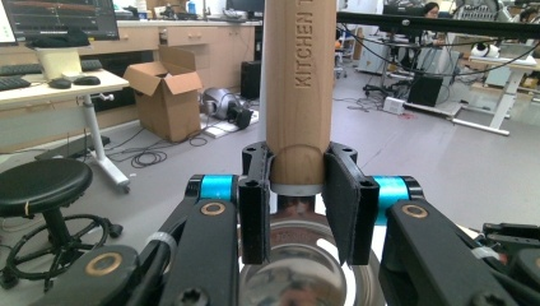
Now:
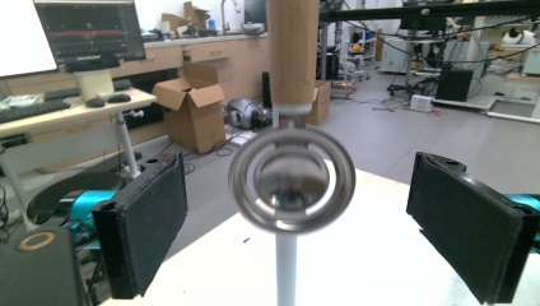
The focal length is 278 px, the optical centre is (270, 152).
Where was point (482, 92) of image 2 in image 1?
[449, 99]
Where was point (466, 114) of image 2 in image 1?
[434, 119]
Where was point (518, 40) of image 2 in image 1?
[485, 53]
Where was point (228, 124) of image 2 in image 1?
[204, 113]
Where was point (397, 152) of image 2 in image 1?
[369, 152]
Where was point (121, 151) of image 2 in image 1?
[87, 134]
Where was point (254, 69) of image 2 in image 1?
[233, 58]
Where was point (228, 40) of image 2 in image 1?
[208, 25]
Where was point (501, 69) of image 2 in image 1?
[467, 78]
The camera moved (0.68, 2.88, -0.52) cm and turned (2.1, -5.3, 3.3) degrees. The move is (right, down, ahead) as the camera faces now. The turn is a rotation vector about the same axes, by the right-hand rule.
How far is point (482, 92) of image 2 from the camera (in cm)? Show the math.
Match in image 1: (449, 99)
Lens distortion: small
Corrected for the turn = (449, 99) rotated by (-2.1, 5.3, -3.3) degrees = (483, 95)
Parallax in y = 95 - 92 = 3 px, too small to triangulate
Estimated depth ~ 332.0 cm
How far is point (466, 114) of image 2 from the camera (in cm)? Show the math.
Match in image 1: (434, 119)
Lens distortion: small
Corrected for the turn = (434, 119) rotated by (-2.1, 5.3, -3.3) degrees = (468, 117)
Parallax in y = 117 - 114 = 3 px, too small to triangulate
Estimated depth ~ 284.2 cm
